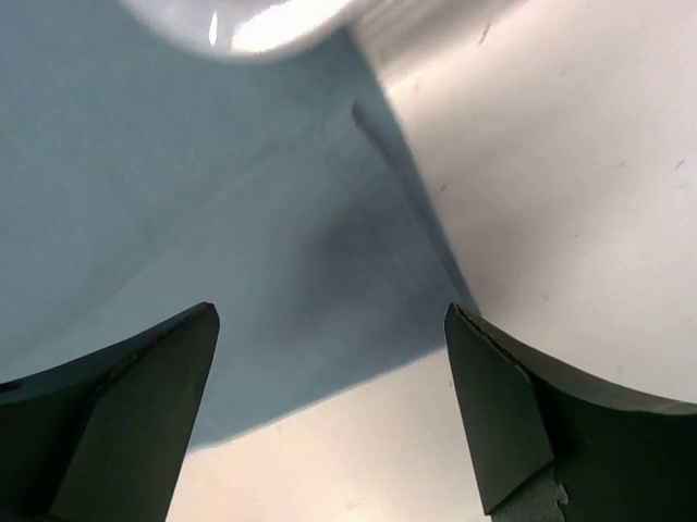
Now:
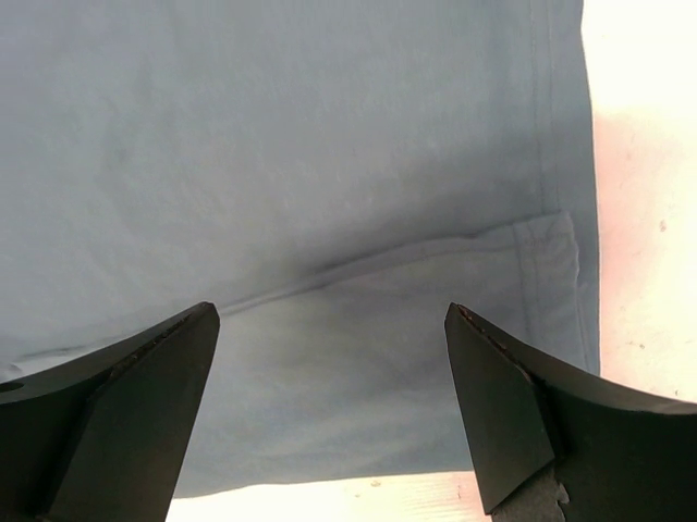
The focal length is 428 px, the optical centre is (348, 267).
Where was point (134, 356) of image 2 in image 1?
on the gripper
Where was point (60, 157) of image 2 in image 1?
hidden
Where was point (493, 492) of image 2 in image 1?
on the gripper
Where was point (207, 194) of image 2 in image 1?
hidden
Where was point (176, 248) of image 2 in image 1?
hidden
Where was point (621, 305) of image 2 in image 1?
hidden
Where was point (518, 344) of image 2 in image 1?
on the gripper
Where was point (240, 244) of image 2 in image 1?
[236, 403]
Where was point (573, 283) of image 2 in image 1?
hidden
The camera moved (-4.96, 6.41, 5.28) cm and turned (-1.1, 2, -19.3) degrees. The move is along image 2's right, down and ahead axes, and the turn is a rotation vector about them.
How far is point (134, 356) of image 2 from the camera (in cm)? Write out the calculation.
Same point in image 1: it moves with the camera, so can't triangulate
Estimated depth ≈ 9.5 cm
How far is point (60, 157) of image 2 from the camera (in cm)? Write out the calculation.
Same point in image 1: hidden, so can't triangulate
Estimated depth ≈ 21.7 cm
